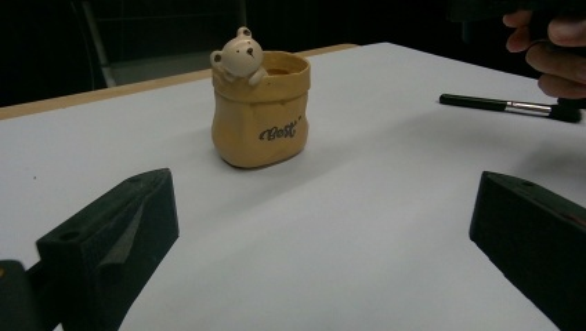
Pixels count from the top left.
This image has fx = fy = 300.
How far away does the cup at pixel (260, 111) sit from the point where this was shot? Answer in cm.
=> 22.1 centimeters
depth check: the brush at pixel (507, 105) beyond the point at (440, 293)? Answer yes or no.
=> yes
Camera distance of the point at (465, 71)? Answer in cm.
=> 49.6 centimeters
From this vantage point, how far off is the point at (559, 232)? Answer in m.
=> 0.065 meters
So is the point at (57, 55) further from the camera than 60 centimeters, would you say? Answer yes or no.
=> yes
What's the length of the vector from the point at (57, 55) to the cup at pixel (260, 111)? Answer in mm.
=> 1660 millimeters
